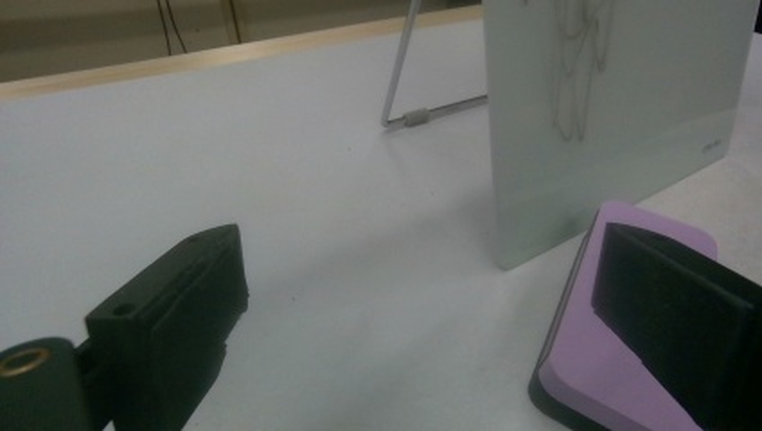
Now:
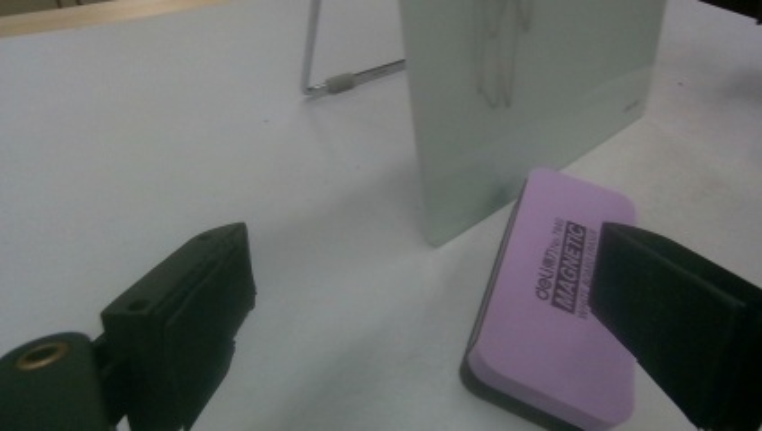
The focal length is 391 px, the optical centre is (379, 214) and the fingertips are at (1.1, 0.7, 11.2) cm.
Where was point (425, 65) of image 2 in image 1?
[504, 100]
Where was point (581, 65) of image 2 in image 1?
[657, 104]
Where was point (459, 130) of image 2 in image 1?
[534, 159]
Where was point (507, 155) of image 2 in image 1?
[580, 186]
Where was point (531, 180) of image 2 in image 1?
[603, 210]
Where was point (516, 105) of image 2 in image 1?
[590, 139]
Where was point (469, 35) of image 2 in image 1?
[547, 73]
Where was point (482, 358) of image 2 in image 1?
[554, 371]
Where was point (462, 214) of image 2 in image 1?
[533, 240]
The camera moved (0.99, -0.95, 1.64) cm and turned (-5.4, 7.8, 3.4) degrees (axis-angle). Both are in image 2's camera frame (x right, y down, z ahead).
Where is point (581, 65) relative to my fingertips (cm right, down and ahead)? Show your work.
In image 1: (657, 104)
Lens distortion: small
Without the rotation = (657, 104) rotated by (5.4, -7.8, -3.4) degrees = (583, 60)
Parallax in y = 60 - 65 = -5 px, too small to triangulate
Estimated depth ≈ 20.8 cm
Right of the camera ≈ 10.9 cm
Down from the camera ≈ -8.0 cm
Offset = (right, down, depth) - fingertips = (10.9, -8.0, 20.8) - (1.1, 0.7, 11.2) = (9.8, -8.7, 9.6) cm
Between the fingers? no
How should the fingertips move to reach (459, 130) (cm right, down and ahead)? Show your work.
In image 1: (534, 159)
Lens distortion: small
Without the rotation = (534, 159) rotated by (5.4, -7.8, -3.4) degrees = (473, 117)
Parallax in x = 473 - 459 = 14 px
Pixels from centre = 473 - 379 = 94 px
Depth = (focal length * move right - pixels from centre * move ahead) / parallax = (391 * 0.99 - 94 * 1.64) / 14 = (387.09 - 154.16) / 14 = 232.93 / 14 = 16.6 cm
Right of the camera = (x - centre x) * depth / focal length = (459 - 379) * 16.6 / 391 = 3.4 cm
Down from the camera = (y - centre y) * depth / focal length = (130 - 214) * 16.6 / 391 = -3.6 cm
Offset = (right, down, depth) - fingertips = (3.4, -3.6, 16.6) - (1.1, 0.7, 11.2) = (2.3, -4.3, 5.4) cm
Between the fingers? no
